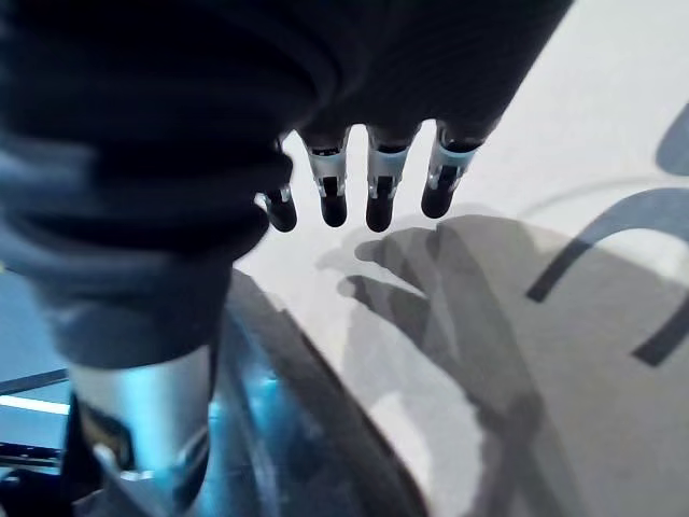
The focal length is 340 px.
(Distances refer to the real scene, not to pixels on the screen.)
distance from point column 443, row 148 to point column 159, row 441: 129mm.
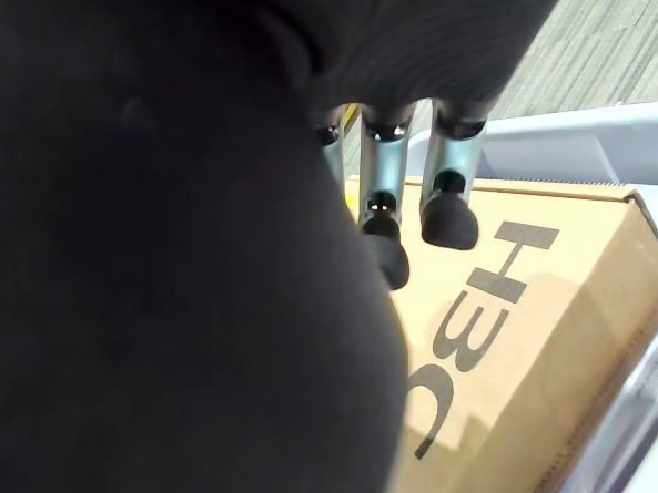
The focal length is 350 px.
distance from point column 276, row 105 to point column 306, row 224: 21mm.
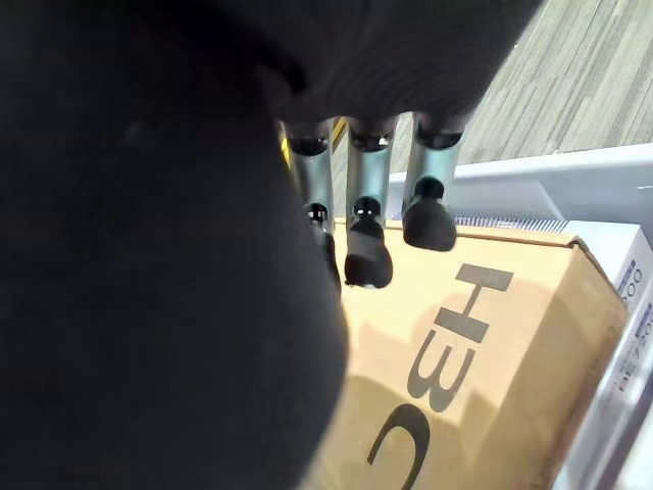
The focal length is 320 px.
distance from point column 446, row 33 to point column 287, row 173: 42mm.
